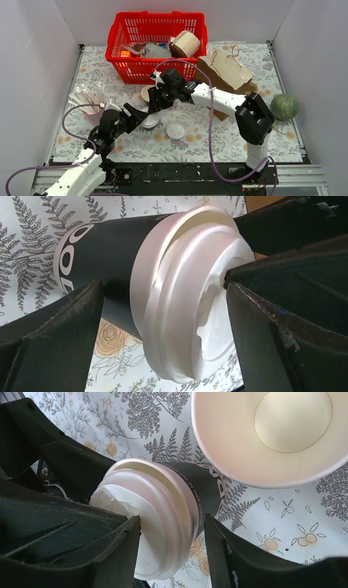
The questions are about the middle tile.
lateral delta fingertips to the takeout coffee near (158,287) left: 0.2 centimeters
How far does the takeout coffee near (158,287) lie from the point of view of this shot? 12.7 centimeters
